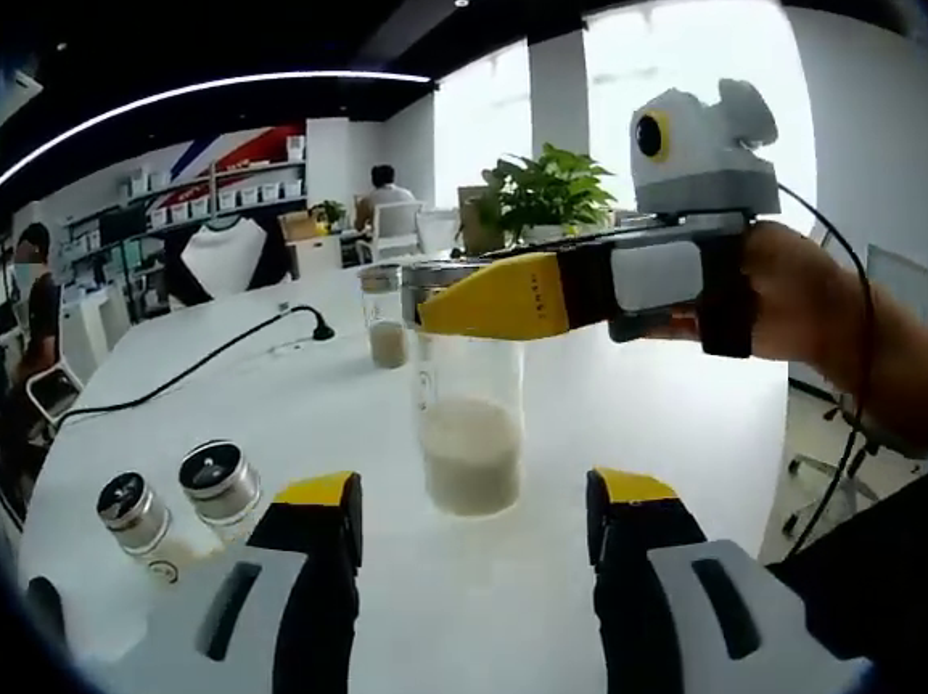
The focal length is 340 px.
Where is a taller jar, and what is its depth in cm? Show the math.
Position in the image: (468, 381)
Opposite edges: (416, 393), (521, 380)
Size in pixels = √((521 − 416)² + (393 − 380)²) = 106 px
True size ≈ 4.4 cm
Distance = focal length × true size / size in pixels = 340 × 4.4 / 106 = 14.1 cm
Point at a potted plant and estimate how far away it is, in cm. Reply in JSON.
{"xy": [547, 200], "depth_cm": 84.2}
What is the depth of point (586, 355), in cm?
44.1
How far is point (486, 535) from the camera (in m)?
0.19
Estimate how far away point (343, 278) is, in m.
0.97
